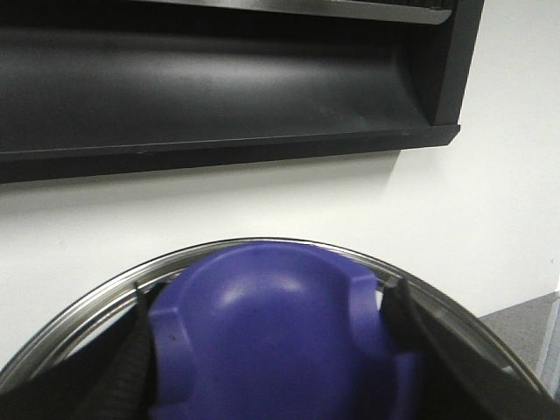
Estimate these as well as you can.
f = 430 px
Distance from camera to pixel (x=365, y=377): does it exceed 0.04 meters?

yes

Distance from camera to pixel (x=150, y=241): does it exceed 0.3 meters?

yes

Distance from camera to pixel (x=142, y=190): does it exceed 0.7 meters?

no

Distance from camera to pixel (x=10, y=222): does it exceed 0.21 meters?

yes

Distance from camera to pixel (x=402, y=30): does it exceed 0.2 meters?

yes

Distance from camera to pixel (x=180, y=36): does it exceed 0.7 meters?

no

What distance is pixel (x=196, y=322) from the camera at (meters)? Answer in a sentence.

I'd estimate 0.091 meters.

